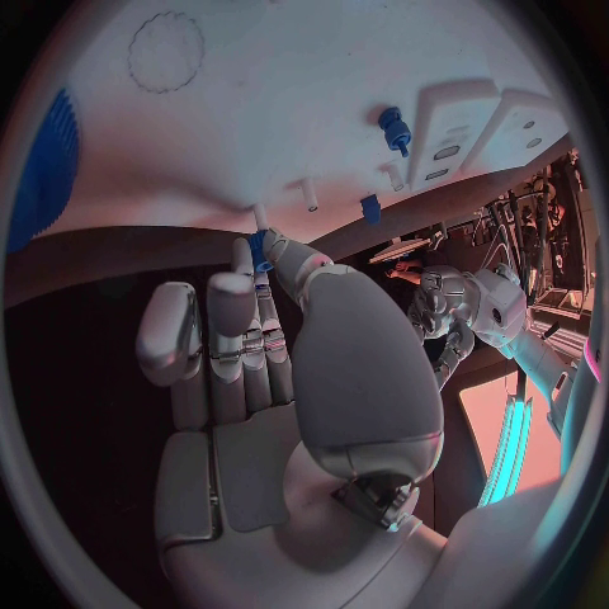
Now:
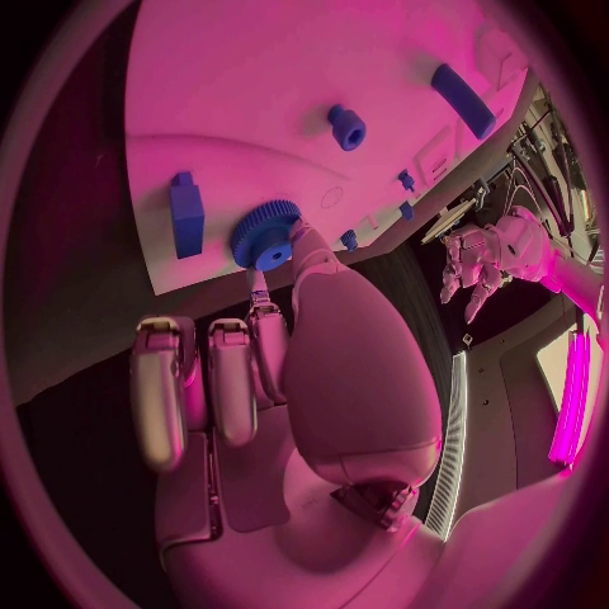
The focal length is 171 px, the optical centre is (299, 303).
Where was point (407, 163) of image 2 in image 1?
[409, 94]
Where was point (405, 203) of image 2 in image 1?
[371, 196]
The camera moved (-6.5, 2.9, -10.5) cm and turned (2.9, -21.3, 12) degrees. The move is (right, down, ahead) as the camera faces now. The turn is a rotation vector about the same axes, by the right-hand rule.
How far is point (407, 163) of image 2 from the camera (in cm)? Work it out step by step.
In image 1: (409, 94)
Lens distortion: too large to triangulate
Estimated depth ≈ 13.9 cm
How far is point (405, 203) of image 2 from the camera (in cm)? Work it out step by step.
In image 1: (371, 196)
Lens distortion: too large to triangulate
Estimated depth ≈ 23.4 cm
